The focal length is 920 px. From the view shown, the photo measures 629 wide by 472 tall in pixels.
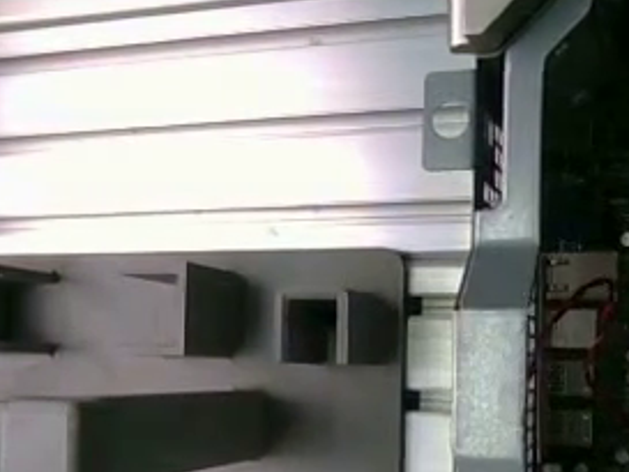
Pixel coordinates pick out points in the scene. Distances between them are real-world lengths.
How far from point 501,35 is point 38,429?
16.1 cm

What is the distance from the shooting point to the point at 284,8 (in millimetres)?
395

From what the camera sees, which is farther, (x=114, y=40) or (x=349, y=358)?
(x=114, y=40)

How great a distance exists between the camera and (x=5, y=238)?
0.442 m

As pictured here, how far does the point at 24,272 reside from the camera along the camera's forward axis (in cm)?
40.9

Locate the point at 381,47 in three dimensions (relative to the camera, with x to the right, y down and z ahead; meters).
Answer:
(0.027, -0.074, 0.373)

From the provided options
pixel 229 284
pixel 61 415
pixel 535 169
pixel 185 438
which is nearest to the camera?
pixel 535 169

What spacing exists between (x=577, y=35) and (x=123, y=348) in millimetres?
252

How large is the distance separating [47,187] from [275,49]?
12.6 centimetres

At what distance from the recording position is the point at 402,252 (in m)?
0.356

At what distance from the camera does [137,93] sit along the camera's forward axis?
16.60 inches

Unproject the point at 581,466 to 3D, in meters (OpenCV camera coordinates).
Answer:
(0.091, 0.078, 0.300)

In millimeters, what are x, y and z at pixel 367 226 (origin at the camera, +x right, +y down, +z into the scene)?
(21, -3, 364)

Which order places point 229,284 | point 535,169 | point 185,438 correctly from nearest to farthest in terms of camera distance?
point 535,169, point 185,438, point 229,284

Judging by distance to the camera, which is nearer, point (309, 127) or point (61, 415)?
point (61, 415)

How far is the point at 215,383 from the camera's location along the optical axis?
380mm

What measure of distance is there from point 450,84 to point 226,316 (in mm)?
183

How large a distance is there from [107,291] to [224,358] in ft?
0.212

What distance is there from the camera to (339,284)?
0.363m

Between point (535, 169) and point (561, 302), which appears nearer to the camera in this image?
point (535, 169)

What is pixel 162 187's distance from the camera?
409 mm

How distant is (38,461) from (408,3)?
224 millimetres

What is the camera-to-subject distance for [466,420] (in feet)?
0.617
